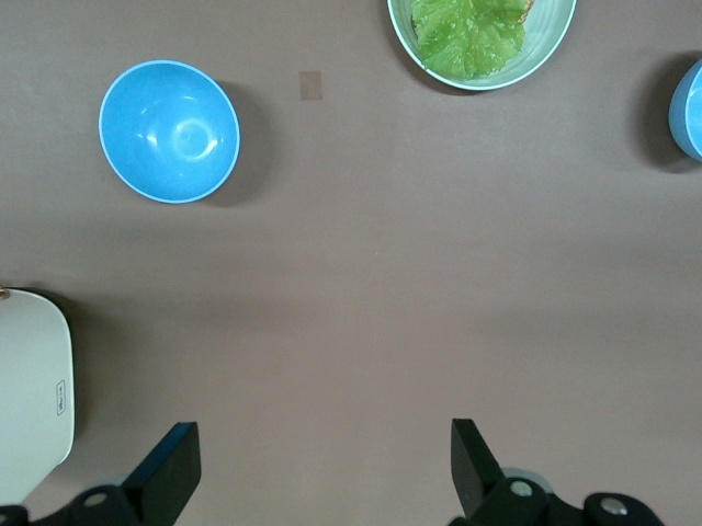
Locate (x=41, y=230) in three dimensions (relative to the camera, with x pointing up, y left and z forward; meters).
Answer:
(0.042, 0.357, 0.480)

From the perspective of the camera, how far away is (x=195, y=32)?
44.4 centimetres

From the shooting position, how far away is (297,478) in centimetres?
57.3

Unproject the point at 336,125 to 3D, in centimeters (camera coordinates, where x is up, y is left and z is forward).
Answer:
(15.8, 2.0, 47.2)

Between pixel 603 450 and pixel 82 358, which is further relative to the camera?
pixel 603 450

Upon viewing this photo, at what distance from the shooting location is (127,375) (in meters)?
0.525

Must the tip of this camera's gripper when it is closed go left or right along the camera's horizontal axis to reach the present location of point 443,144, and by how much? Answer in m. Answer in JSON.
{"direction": "right", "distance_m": 0.112}

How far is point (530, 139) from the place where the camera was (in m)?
0.487

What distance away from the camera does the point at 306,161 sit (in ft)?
1.573

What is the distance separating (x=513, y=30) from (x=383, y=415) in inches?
18.58

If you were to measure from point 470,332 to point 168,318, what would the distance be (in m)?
0.372

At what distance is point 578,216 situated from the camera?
511mm

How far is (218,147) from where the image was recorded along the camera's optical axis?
0.454 meters

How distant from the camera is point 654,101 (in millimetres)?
486

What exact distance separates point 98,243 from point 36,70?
189mm

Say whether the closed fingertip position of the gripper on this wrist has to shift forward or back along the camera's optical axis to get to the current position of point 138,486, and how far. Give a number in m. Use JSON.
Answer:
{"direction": "back", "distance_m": 0.051}

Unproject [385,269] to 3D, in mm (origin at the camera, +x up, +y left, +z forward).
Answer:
(-2, -37, 513)

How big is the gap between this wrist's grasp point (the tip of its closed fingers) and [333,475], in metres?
0.466

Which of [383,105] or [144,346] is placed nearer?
[383,105]

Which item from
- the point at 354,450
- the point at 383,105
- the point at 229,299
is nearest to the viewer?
the point at 383,105

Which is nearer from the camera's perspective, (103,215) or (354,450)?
(103,215)

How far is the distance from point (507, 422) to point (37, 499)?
632 millimetres

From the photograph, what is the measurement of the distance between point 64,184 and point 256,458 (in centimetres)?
40.8

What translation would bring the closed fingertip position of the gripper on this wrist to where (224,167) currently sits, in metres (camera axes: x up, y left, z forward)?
(0.166, 0.124, 0.273)

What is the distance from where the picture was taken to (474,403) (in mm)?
562

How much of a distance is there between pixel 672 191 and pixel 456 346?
323mm

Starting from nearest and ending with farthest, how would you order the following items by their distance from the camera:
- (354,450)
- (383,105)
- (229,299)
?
(383,105) < (229,299) < (354,450)
